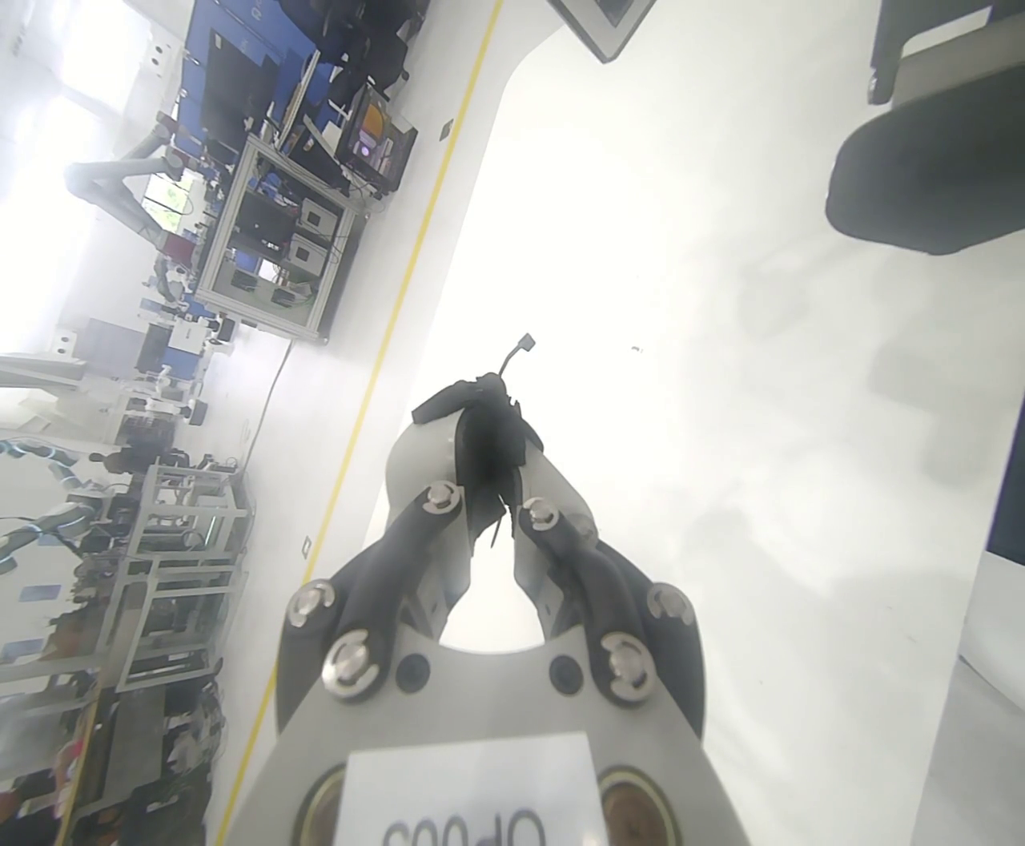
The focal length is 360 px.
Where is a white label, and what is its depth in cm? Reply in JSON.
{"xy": [464, 788], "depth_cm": 5.1}
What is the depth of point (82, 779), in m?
2.568
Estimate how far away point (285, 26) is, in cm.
308.9
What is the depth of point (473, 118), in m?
2.148
